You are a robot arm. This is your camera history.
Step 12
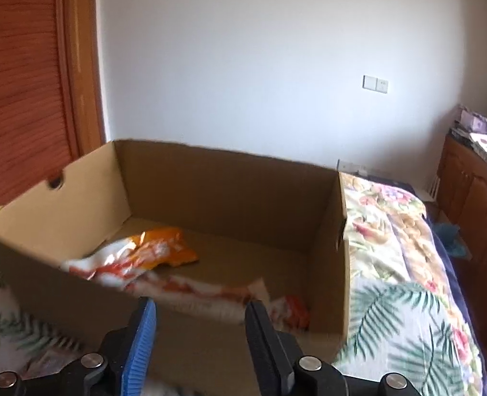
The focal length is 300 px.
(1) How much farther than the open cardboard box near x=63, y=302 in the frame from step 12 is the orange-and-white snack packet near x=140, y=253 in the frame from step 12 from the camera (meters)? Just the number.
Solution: 0.145
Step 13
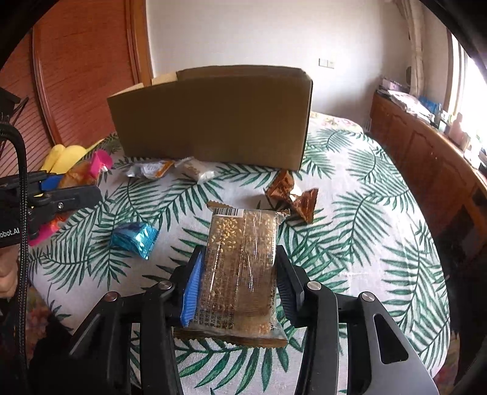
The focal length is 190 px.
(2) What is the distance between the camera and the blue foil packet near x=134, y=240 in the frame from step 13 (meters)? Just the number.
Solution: 0.149
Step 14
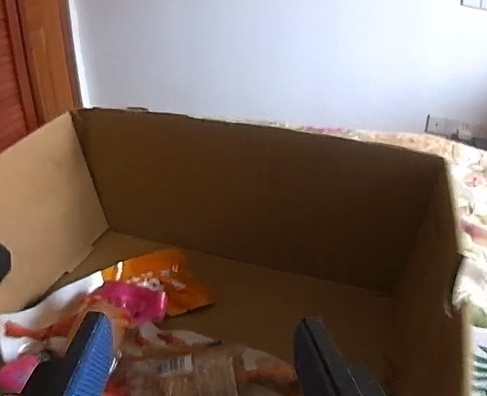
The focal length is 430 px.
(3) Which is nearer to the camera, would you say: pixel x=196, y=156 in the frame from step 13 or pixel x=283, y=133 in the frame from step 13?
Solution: pixel x=283, y=133 in the frame from step 13
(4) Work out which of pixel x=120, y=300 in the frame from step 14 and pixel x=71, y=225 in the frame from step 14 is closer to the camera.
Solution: pixel x=120, y=300 in the frame from step 14
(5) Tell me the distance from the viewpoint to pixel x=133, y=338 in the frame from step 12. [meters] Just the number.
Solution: 0.079
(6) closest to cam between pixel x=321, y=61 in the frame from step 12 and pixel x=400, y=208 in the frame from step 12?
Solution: pixel x=400, y=208 in the frame from step 12
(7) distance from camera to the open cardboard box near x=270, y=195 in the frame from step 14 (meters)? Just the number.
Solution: 0.324
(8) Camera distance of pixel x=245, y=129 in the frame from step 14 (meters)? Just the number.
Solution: 0.305
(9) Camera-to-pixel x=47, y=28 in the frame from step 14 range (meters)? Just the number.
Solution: 1.827
